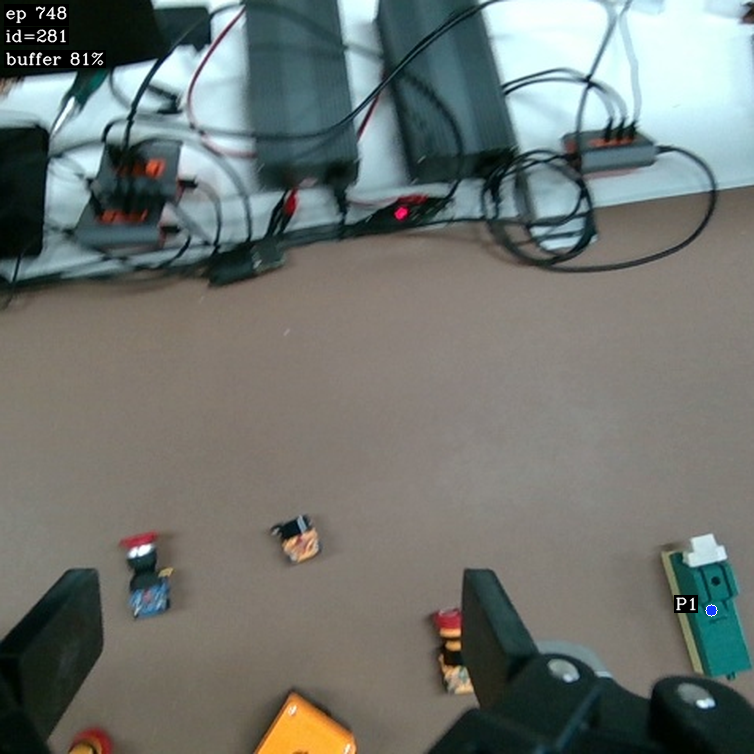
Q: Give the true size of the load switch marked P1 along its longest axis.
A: 13.5 cm.
